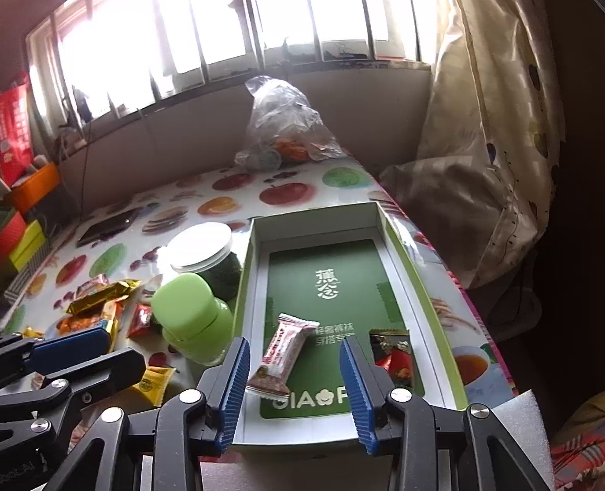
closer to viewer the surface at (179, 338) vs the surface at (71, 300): the surface at (179, 338)
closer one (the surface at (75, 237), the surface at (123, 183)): the surface at (75, 237)
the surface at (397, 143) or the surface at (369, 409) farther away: the surface at (397, 143)
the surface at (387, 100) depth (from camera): 61 centimeters
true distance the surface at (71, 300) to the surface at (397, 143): 80 centimeters
